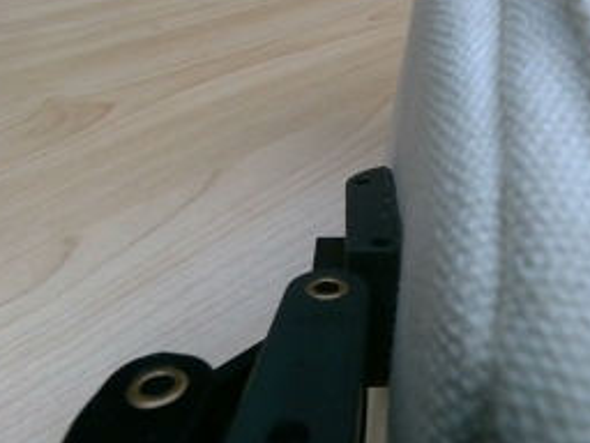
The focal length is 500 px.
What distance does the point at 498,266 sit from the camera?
0.062 m

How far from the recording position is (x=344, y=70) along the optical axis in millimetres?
290

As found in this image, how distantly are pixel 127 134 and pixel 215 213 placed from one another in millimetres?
60

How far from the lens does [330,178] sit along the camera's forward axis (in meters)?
0.240

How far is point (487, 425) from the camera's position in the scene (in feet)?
0.195

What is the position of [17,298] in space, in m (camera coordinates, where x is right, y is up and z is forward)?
(-0.097, -0.027, 0.192)

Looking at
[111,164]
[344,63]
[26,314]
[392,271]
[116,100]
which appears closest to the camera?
[392,271]

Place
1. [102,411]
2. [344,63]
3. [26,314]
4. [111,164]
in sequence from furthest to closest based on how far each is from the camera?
[344,63], [111,164], [26,314], [102,411]

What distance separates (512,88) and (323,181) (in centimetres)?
17.1

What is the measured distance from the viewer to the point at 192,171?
0.768 feet

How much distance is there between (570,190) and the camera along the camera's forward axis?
60 millimetres

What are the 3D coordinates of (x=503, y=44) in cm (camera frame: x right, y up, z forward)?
(3.2, 2.7, 7.2)

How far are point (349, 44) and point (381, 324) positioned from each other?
0.251 metres

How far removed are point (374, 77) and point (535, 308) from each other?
251mm

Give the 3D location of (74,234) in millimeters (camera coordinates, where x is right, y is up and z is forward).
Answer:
(-85, -5, 210)

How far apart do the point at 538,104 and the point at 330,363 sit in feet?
0.148

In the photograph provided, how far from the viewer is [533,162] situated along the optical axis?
63 millimetres

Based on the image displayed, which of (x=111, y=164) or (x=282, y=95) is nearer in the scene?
(x=111, y=164)

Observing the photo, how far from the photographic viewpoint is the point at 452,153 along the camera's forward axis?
7.2 centimetres

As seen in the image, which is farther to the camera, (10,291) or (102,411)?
(10,291)

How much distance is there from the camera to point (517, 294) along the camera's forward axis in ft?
0.195

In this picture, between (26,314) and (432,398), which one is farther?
(26,314)
